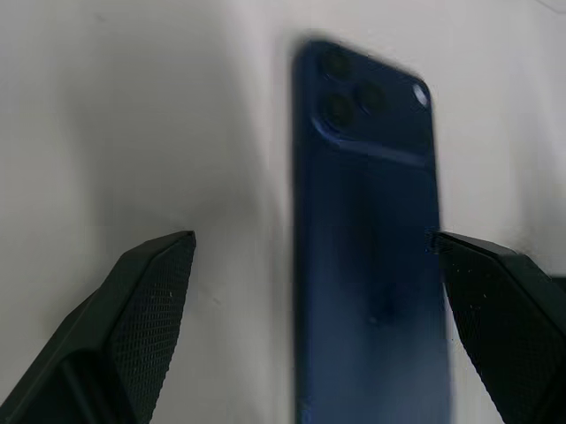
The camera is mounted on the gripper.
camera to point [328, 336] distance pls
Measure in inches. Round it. 5 in
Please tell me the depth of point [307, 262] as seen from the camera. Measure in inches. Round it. 5 in
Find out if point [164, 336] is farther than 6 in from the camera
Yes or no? no
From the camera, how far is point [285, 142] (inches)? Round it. 5 in
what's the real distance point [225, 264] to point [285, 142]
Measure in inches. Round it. 2 in
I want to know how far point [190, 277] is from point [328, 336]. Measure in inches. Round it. 2 in
